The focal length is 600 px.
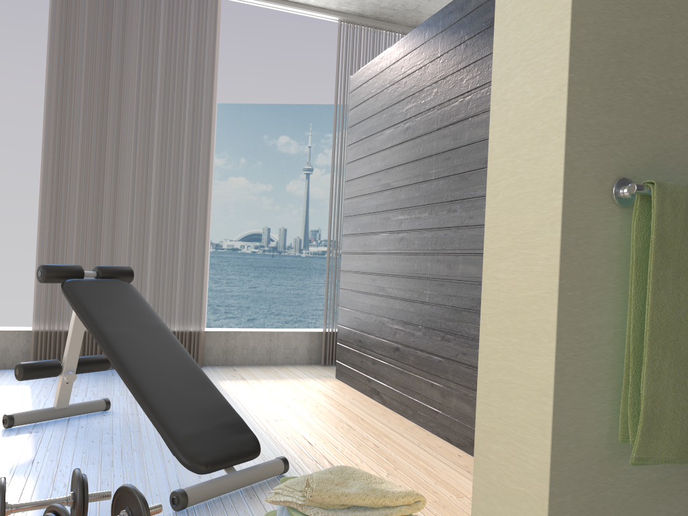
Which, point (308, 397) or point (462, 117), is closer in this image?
point (462, 117)

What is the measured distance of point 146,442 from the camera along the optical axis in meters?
2.58

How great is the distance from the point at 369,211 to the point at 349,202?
37 centimetres

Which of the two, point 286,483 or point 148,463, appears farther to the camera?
point 148,463

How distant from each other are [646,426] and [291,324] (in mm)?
33673

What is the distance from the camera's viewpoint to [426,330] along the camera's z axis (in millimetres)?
3031

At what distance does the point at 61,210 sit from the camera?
3.99 metres

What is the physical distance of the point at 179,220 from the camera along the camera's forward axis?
4.29 meters

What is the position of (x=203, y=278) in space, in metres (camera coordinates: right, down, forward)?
(-1.02, 0.15, 4.32)

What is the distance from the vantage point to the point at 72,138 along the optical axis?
4.00m

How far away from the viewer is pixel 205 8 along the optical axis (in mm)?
4311

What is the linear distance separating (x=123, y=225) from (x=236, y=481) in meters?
2.57

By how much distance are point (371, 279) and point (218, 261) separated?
32.1m

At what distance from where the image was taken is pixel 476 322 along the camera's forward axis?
263 centimetres

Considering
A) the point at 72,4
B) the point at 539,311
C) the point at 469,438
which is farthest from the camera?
the point at 72,4

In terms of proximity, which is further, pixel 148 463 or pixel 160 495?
pixel 148 463

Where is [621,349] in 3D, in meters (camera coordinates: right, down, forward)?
(0.44, 0.14, 0.94)

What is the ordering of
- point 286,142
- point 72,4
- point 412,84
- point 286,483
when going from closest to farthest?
point 286,483, point 412,84, point 72,4, point 286,142

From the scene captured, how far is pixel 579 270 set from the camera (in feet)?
2.98

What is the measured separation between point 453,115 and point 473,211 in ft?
1.72

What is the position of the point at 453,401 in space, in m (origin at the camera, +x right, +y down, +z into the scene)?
(0.51, 0.67, 2.77)

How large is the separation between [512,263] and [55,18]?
13.2ft

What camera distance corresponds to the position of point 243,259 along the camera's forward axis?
34.7 m
